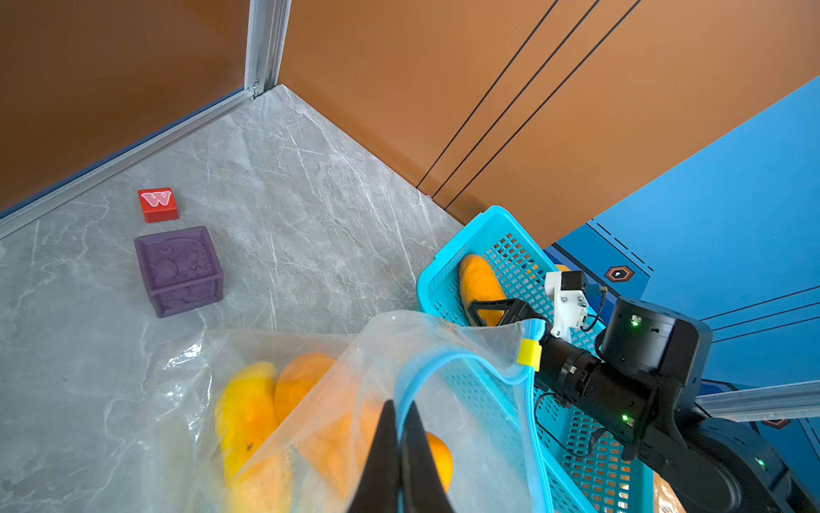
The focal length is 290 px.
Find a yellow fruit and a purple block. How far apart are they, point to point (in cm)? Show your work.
Yellow fruit: at (476, 276), depth ~ 43.5 cm
Purple block: at (180, 268), depth ~ 25.4 cm
Gap across the image ~ 31.0 cm
Depth gap = 43.5 - 25.4 = 18.1 cm
Straight-line distance = sqrt(gap across the image**2 + depth gap**2) = sqrt(31.0**2 + 18.1**2) = 35.9 cm
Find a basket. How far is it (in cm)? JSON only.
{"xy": [596, 483], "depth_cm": 35.7}
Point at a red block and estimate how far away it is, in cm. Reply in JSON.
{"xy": [158, 201], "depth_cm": 30.3}
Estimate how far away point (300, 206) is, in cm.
40.9
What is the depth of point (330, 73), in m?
0.49
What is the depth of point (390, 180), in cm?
53.1
